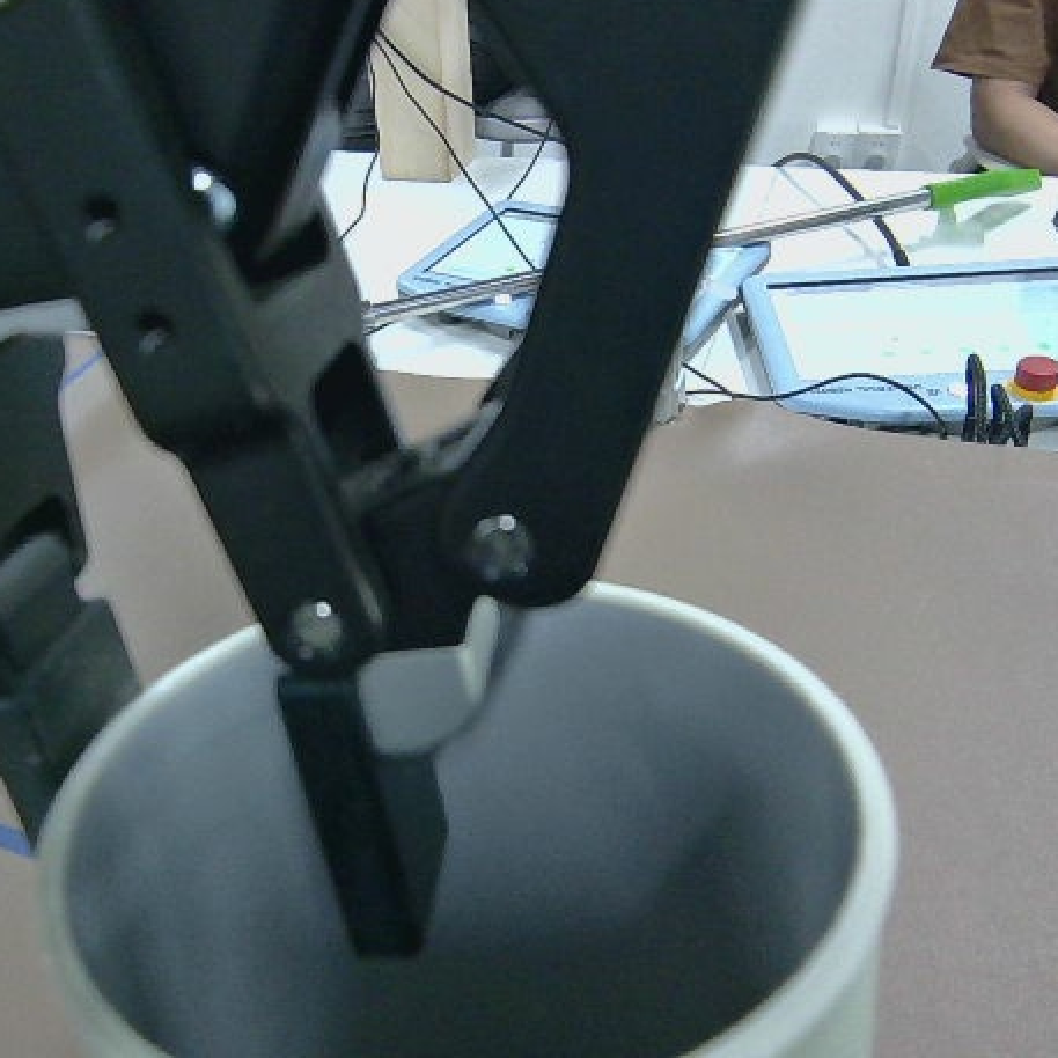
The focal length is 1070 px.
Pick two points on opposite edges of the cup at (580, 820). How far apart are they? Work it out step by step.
Physical span: about 9.5 cm
Edge pixels: (49, 820), (892, 820)
Apparent span = 892 - 49 = 843 px
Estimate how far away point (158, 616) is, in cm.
56.0
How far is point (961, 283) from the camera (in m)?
0.907
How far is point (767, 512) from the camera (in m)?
0.574
